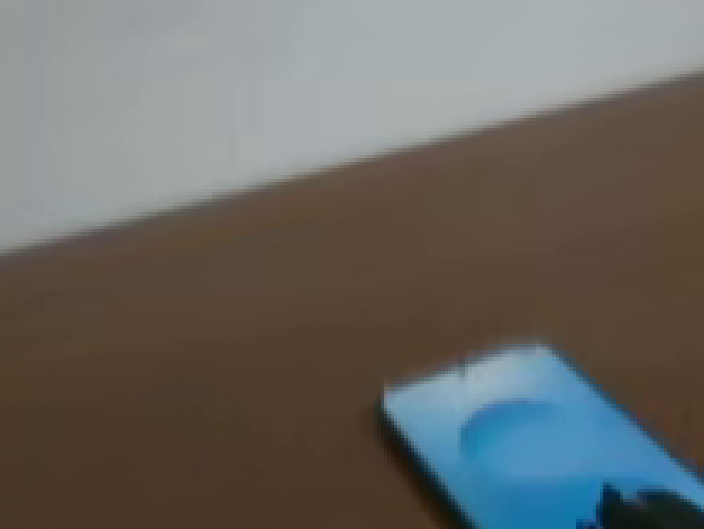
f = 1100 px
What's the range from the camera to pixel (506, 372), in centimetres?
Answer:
That's 46.0 centimetres.
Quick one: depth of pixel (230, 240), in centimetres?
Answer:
Approximately 60.5 centimetres.
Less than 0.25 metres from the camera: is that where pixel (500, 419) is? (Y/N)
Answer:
N
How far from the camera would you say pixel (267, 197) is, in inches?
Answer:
I'd estimate 25.7 inches.
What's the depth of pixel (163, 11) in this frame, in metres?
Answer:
0.604 metres, roughly.
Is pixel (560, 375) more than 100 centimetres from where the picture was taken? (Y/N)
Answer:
N
